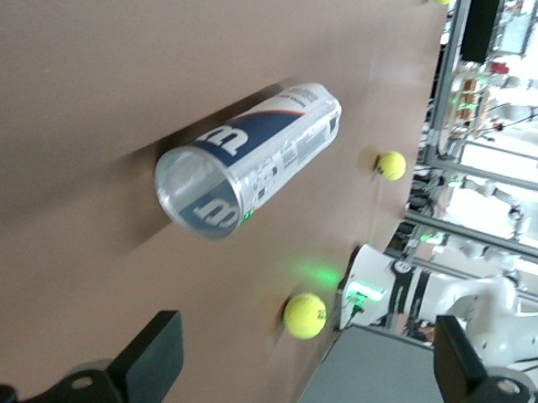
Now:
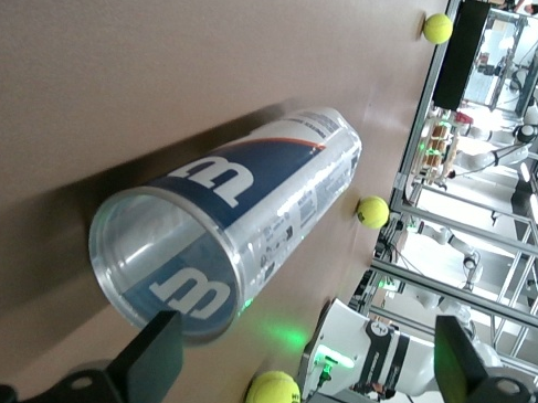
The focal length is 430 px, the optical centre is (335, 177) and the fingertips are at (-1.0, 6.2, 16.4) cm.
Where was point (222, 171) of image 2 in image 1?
[228, 134]
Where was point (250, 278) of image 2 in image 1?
[249, 199]
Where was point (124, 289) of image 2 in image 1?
[179, 210]
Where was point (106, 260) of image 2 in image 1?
[166, 191]
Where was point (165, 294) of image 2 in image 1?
[203, 214]
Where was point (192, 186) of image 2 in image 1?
[209, 144]
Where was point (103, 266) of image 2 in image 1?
[164, 195]
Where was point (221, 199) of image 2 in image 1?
[226, 151]
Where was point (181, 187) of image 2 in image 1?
[203, 145]
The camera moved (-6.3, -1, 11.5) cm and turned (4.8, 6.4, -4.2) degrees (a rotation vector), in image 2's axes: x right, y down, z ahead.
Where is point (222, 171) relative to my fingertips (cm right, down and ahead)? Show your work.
Match in image 1: (228, 134)
Lens distortion: small
Corrected for the turn = (228, 134) rotated by (-4.8, -6.4, 4.2) degrees = (178, 160)
Disparity in x = 178 - 222 = -44 px
Pixels from centre = 178 - 335 = -157 px
Depth = (focal length × move right - pixels from centre × move ahead) / disparity = (430 × (-6.3) - (-157) × 11.5) / (-44) = (-2709 - (-1805.5)) / (-44) = -903.5 / (-44) = 20.5 cm
Right of the camera = (x - centre x) × depth / focal length = (222 - 335) × 20.5 / 430 = -5.4 cm
Down from the camera = (y - centre y) × depth / focal length = (171 - 177) × 20.5 / 430 = -0.3 cm
Offset = (right, down, depth) - fingertips = (-5.4, -0.3, 20.5) - (-1.0, 6.2, 16.4) = (-4.4, -6.5, 4.1) cm
Between the fingers? no
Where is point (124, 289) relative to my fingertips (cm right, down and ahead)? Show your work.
Match in image 1: (179, 210)
Lens distortion: small
Corrected for the turn = (179, 210) rotated by (-4.8, -6.4, 4.2) degrees = (117, 235)
Disparity in y = 235 - 289 = -54 px
Pixels from centre = 235 - 177 = 58 px
Depth = (focal length × move down - pixels from centre × move ahead) / disparity = (430 × (-1) - 58 × 11.5) / (-54) = (-430 - 667) / (-54) = -1097 / (-54) = 20.3 cm
Right of the camera = (x - centre x) × depth / focal length = (124 - 335) × 20.3 / 430 = -10.0 cm
Down from the camera = (y - centre y) × depth / focal length = (289 - 177) × 20.3 / 430 = 5.3 cm
Offset = (right, down, depth) - fingertips = (-10.0, 5.3, 20.3) - (-1.0, 6.2, 16.4) = (-9.0, -0.9, 3.9) cm
Between the fingers? no
